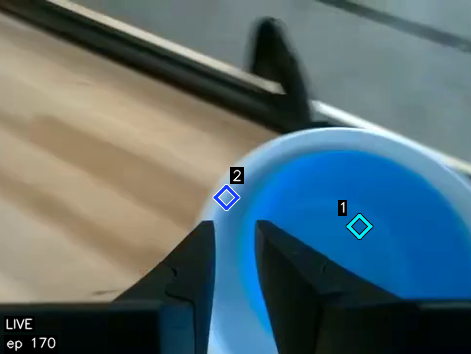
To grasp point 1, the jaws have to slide right.
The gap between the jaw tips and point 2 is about 60 mm.
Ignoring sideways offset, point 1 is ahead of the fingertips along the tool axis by 76 mm.
